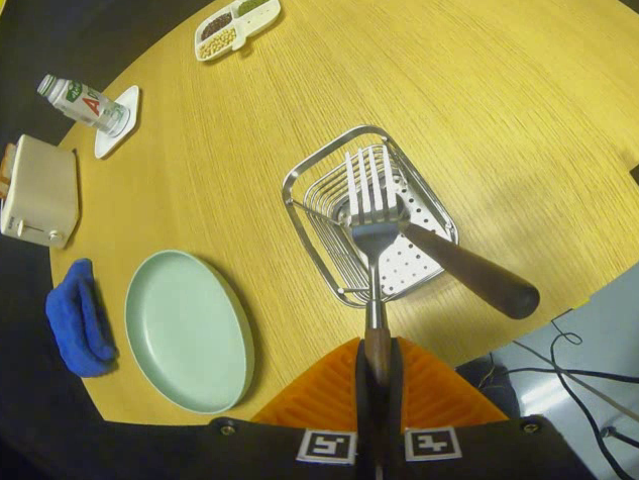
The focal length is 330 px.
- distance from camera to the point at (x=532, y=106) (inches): 9
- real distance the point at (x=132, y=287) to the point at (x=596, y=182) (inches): 20
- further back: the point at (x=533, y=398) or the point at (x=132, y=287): point at (x=533, y=398)
